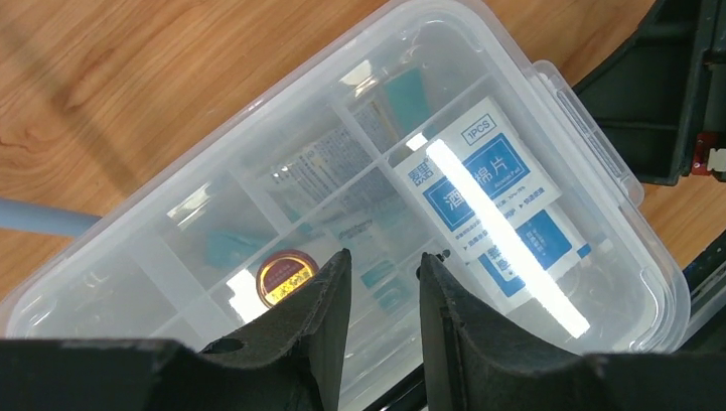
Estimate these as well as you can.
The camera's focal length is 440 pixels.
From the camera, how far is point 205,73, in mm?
279
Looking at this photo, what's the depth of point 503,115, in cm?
17
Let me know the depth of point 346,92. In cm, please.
16
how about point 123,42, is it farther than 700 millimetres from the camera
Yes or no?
No.
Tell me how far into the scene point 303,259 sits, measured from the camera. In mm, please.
168
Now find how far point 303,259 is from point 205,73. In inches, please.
7
